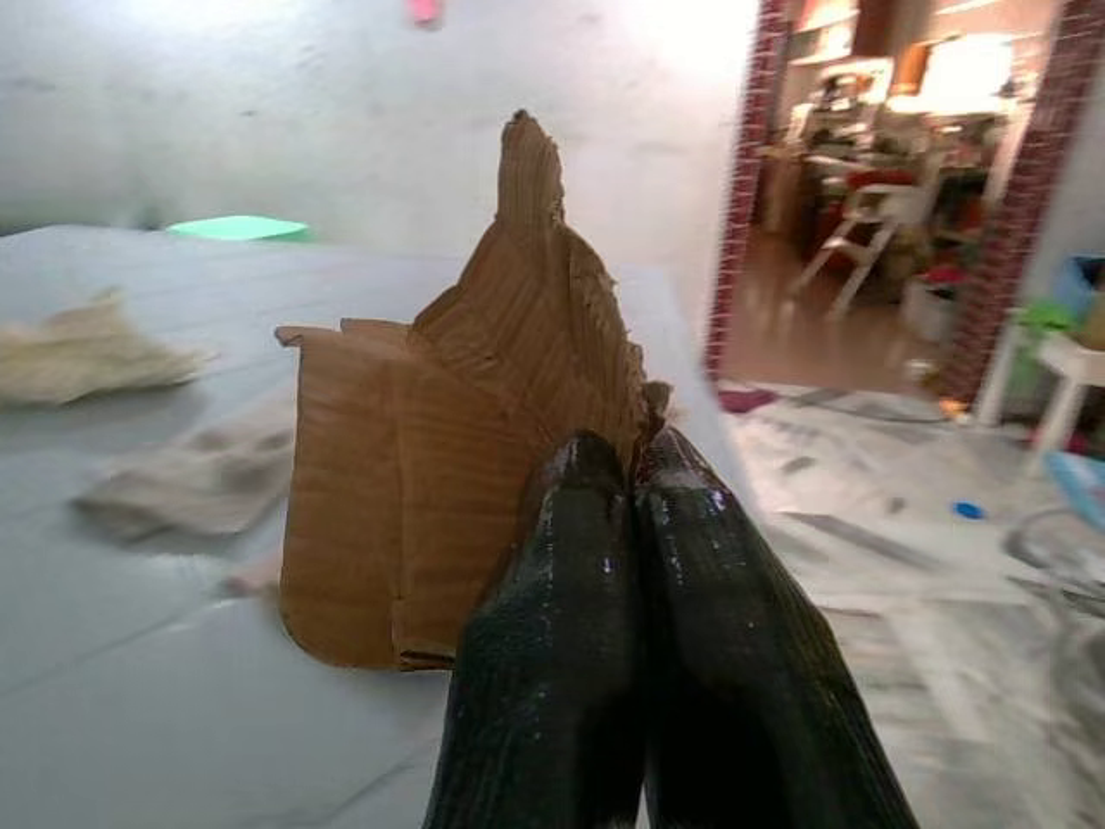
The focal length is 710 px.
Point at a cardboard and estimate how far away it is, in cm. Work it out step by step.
Position in the image: (432, 415)
Edges: (281, 570), (606, 276)
Span in the image = √((606 - 281)² + (570 - 276)²) = 438 px
Actual span ≈ 8.5 cm
Depth = focal length · actual span / span in the image = 710 · 8.5 / 438 = 13.8 cm
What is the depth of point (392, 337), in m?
0.167
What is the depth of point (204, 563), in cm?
28.2
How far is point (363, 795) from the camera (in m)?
0.197
